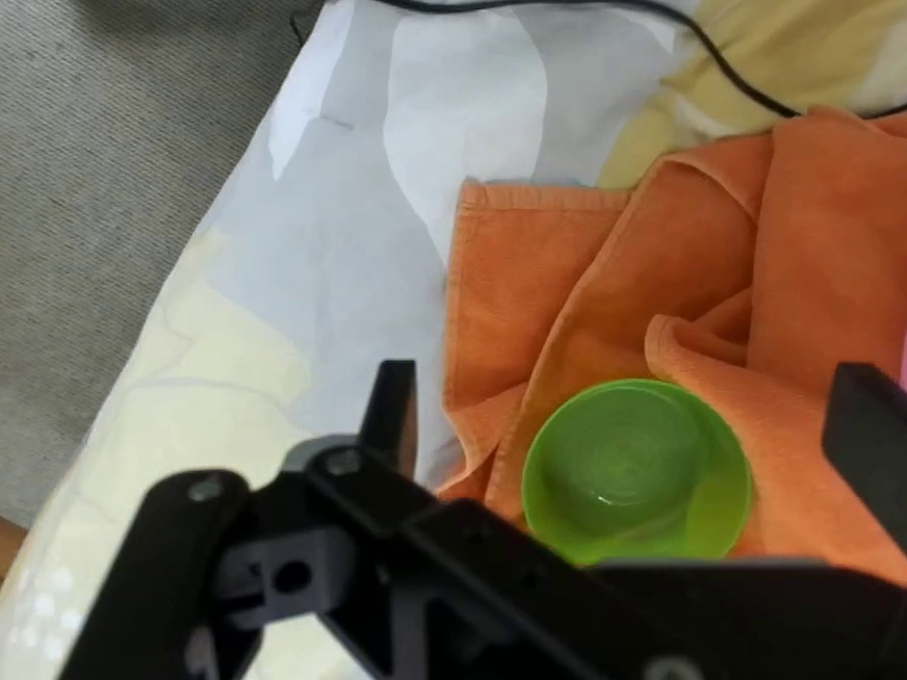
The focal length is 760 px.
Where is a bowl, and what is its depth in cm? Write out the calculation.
Location: (627, 463)
Opposite edges: (522, 475), (748, 465)
Apparent size = √((748 - 522)² + (475 - 465)²) = 226 px
Physical size ≈ 11.9 cm
Depth = focal length · physical size / apparent size = 760 · 11.9 / 226 = 40.0 cm
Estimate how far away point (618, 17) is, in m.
0.414
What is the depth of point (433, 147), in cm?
41.4
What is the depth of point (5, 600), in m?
0.465
